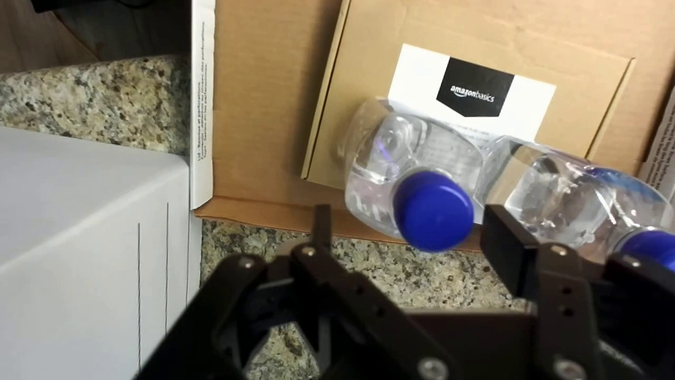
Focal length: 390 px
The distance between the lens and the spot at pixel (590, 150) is 321 millimetres.
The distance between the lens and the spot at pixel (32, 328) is 173 millimetres.
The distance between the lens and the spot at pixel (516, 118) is 313 millimetres.
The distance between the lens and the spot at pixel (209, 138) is 341 millimetres.
